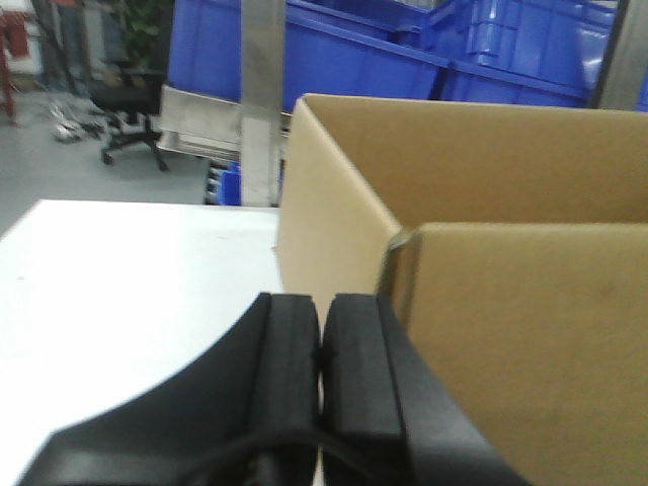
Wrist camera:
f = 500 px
Question: pixel (630, 165) further from lens than pixel (263, 267)
Answer: no

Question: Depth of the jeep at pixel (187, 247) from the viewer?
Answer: not in frame

Question: Can the camera see the table right now?
Answer: yes

Question: Judging from the image, how far is pixel (454, 457) from pixel (617, 334)?
Answer: ~0.180 metres

Question: At which pixel can you see any box, and how far away, in m?
Answer: (476, 204), 0.476 metres

